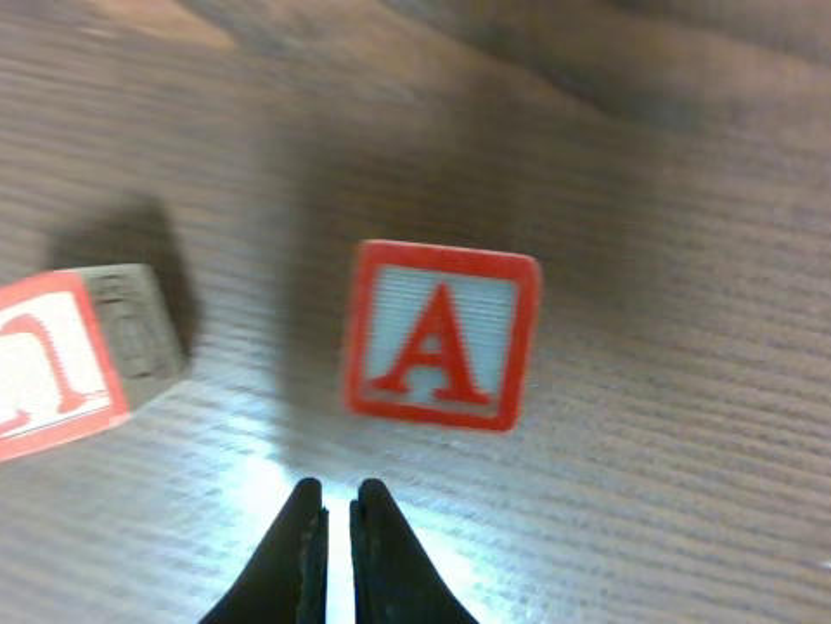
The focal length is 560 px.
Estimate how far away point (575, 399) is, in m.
0.12
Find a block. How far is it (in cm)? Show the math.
Pixel: (444, 300)
Edge pixels: (349, 324), (531, 345)
Size in the image = sqrt((531 - 349)^2 + (345 - 324)^2) = 183 px
Actual size ≈ 3.0 cm
Distance = focal length * actual size / size in the image = 560 * 3.0 / 183 = 9.2 cm
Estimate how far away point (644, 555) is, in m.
0.12
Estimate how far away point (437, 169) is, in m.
0.12
